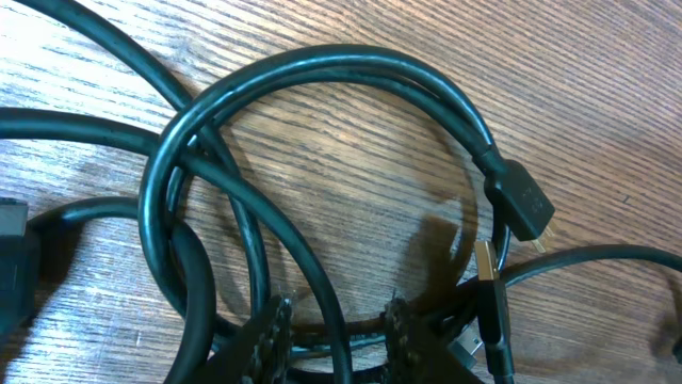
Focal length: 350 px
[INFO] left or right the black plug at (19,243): left
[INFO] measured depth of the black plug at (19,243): 8.1cm
